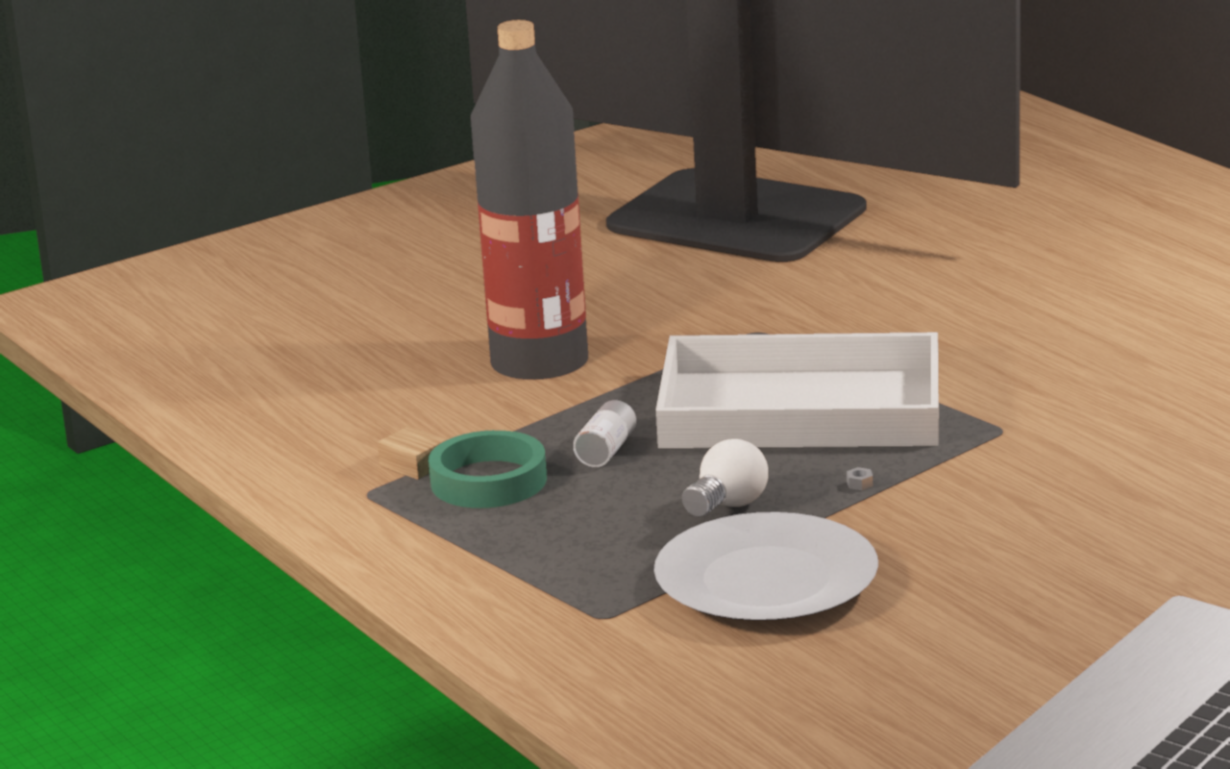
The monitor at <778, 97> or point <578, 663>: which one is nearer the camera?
point <578, 663>
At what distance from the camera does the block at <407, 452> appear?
about 2.53 metres
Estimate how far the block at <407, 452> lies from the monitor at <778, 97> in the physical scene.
about 0.62 metres
